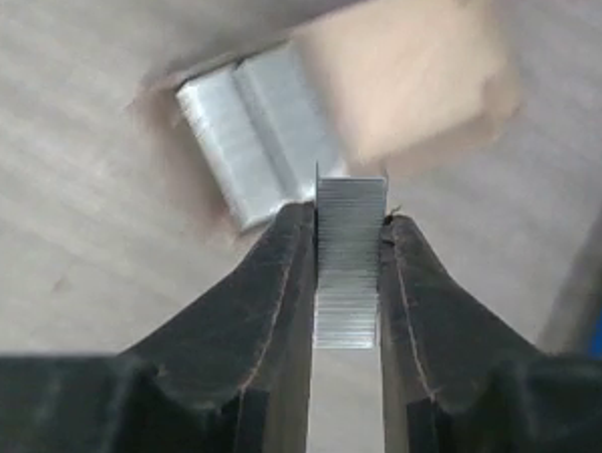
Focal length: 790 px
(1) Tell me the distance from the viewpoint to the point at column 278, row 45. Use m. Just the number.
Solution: 0.177
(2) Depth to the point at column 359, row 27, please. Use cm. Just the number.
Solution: 17.6
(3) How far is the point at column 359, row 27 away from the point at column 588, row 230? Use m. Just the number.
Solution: 0.081
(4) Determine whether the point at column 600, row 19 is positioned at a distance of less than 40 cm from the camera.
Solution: yes
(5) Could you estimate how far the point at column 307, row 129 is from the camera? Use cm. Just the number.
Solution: 17.9
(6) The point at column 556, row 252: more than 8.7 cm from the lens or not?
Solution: yes
